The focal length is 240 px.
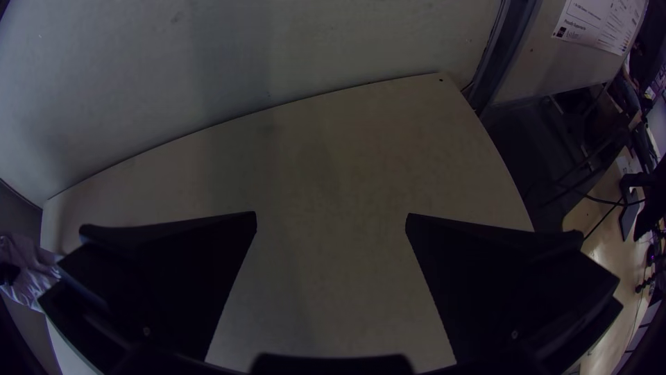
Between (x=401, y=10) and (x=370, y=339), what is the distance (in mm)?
408

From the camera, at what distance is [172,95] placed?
0.966 feet

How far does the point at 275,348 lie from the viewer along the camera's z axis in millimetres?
197

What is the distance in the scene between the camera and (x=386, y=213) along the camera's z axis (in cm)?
26.6

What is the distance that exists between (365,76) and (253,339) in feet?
1.312

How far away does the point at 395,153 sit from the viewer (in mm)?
303

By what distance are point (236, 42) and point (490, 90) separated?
1.742 ft

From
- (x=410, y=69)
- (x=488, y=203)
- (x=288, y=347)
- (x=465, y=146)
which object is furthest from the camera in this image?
(x=410, y=69)

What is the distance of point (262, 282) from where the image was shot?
0.775 ft

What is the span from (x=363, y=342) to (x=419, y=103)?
1.078 ft

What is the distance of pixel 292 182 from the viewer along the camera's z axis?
29.4 centimetres

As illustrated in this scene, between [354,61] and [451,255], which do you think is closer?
[451,255]

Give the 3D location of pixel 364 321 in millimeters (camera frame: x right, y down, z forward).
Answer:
(35, 173, 210)

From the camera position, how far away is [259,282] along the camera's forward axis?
0.236 metres

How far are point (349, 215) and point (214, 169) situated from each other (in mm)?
198

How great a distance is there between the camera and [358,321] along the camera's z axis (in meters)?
0.210

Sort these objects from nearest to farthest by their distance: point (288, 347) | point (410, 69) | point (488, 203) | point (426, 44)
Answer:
point (288, 347) → point (488, 203) → point (426, 44) → point (410, 69)

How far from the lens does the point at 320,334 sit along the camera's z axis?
0.673ft

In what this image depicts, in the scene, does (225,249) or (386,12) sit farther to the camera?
(386,12)

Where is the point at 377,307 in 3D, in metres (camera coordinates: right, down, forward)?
(0.048, 0.160, 0.216)

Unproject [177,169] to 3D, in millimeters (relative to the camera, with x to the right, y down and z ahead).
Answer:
(-239, 18, 315)

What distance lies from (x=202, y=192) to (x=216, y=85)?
15.5 cm

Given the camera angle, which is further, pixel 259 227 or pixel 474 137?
pixel 474 137
